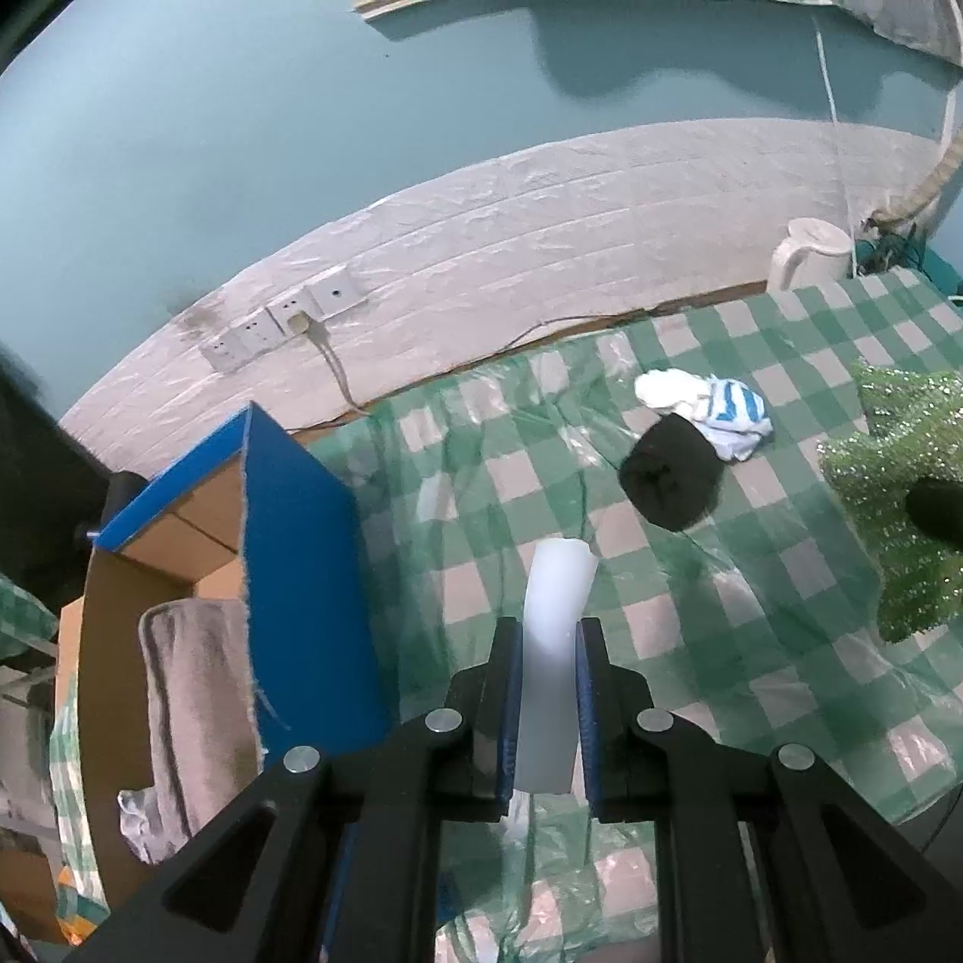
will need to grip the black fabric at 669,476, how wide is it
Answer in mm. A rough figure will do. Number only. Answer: 59
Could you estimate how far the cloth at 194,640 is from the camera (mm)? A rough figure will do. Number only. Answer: 233
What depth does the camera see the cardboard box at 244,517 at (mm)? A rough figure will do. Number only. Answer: 189
